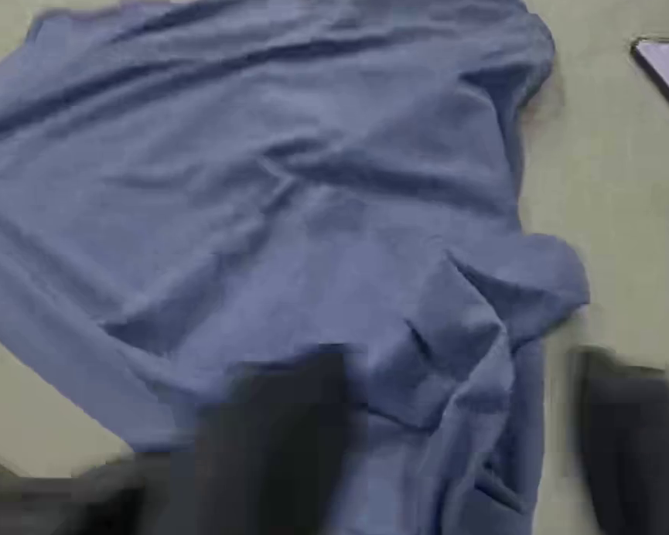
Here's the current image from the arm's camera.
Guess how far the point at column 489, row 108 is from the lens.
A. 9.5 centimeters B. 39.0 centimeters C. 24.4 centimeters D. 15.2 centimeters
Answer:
C
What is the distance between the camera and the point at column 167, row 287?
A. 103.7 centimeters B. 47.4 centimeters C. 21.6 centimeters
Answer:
C
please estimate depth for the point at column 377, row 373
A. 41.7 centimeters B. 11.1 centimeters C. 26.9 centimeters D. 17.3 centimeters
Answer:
D
